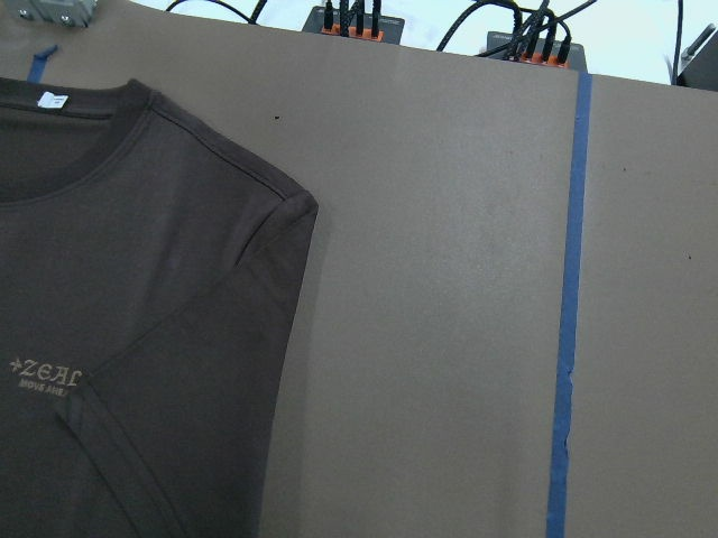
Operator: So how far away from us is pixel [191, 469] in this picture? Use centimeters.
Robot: 29.5 centimeters
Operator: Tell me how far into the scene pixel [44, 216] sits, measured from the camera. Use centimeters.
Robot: 34.7 centimeters
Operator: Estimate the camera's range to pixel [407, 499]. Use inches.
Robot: 11.5 inches
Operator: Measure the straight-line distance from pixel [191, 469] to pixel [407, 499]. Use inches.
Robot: 4.9 inches
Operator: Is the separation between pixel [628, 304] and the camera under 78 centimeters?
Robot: yes
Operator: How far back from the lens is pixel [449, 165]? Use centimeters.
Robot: 36.2 centimeters
